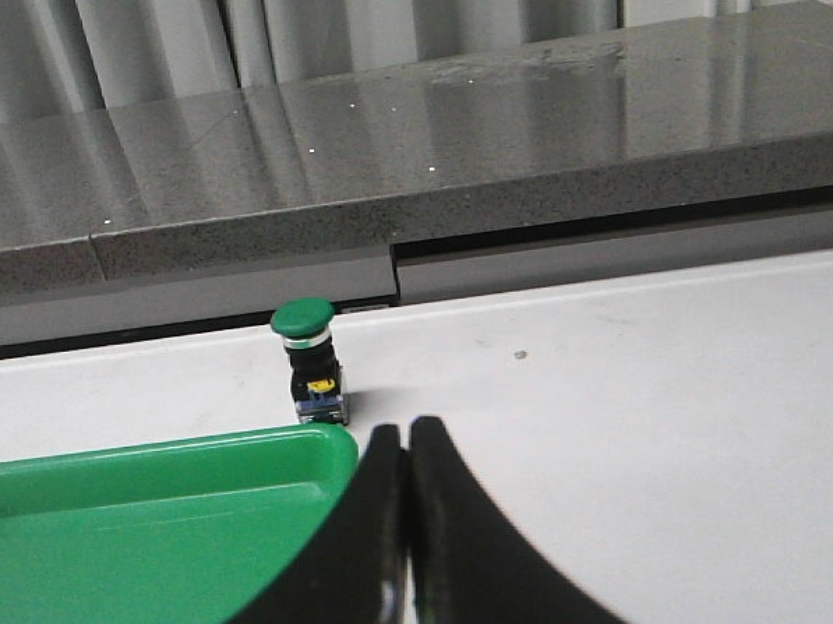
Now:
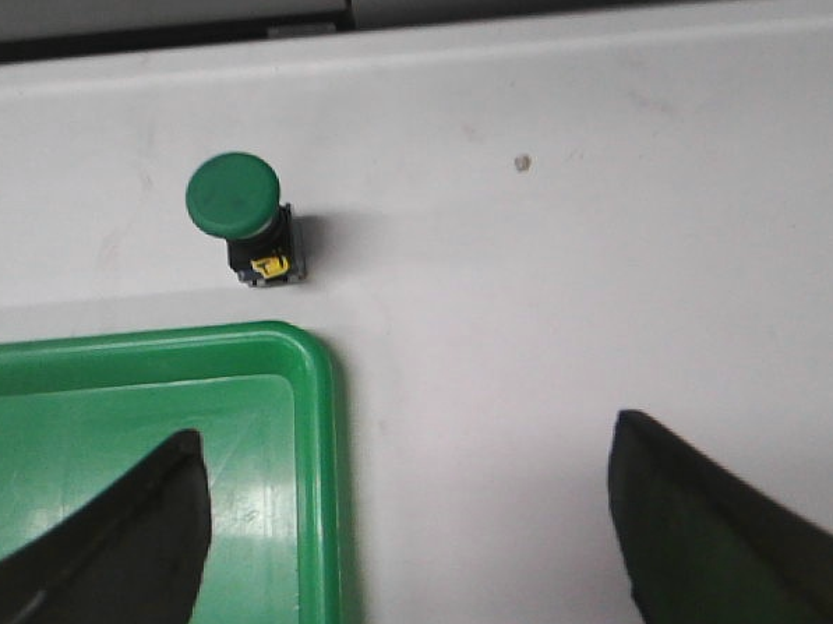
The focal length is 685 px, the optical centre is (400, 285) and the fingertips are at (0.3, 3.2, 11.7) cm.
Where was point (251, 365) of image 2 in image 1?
[294, 470]
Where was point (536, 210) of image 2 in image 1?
[531, 377]
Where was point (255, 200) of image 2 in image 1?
[316, 314]
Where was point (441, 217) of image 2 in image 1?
[457, 385]
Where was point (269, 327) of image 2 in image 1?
[312, 427]
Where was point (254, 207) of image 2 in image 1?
[315, 317]
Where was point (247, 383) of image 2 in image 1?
[287, 489]
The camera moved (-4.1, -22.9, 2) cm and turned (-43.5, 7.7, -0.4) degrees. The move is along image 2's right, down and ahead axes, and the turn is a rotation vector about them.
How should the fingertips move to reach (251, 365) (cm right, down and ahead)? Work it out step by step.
Match in image 1: (294, 470)
Lens distortion: small
Corrected for the turn = (294, 470) rotated by (43.5, -7.7, 0.4) degrees = (177, -90)
Shift in y = -90 - 365 = -455 px
Pixels from centre = -90 - 285 = -375 px
Depth = (focal length * move down - pixels from centre * move ahead) / shift = (685 * (-22.9) - (-375) * 2) / (-455) = (-15686.5 - (-750)) / (-455) = -14936.5 / (-455) = 32.8 cm
Right of the camera = (x - centre x) * depth / focal length = (251 - 400) * 32.8 / 685 = -7.1 cm
Down from the camera = (y - centre y) * depth / focal length = (365 - 285) * 32.8 / 685 = 3.8 cm
Offset = (right, down, depth) - fingertips = (-7.1, 3.8, 32.8) - (0.3, 3.2, 11.7) = (-7.4, 0.6, 21.1) cm
Would closing now pinch that exact spot? no
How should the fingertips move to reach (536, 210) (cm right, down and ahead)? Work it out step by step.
Match in image 1: (531, 377)
Lens distortion: small
Corrected for the turn = (531, 377) rotated by (43.5, -7.7, 0.4) degrees = (452, -206)
Shift in y = -206 - 210 = -416 px
Pixels from centre = -206 - 285 = -491 px
Depth = (focal length * move down - pixels from centre * move ahead) / shift = (685 * (-22.9) - (-491) * 2) / (-416) = (-15686.5 - (-982)) / (-416) = -14704.5 / (-416) = 35.3 cm
Right of the camera = (x - centre x) * depth / focal length = (536 - 400) * 35.3 / 685 = 7.0 cm
Down from the camera = (y - centre y) * depth / focal length = (210 - 285) * 35.3 / 685 = -3.9 cm
Offset = (right, down, depth) - fingertips = (7.0, -3.9, 35.3) - (0.3, 3.2, 11.7) = (6.7, -7.1, 23.6) cm
Would closing now pinch that exact spot? no
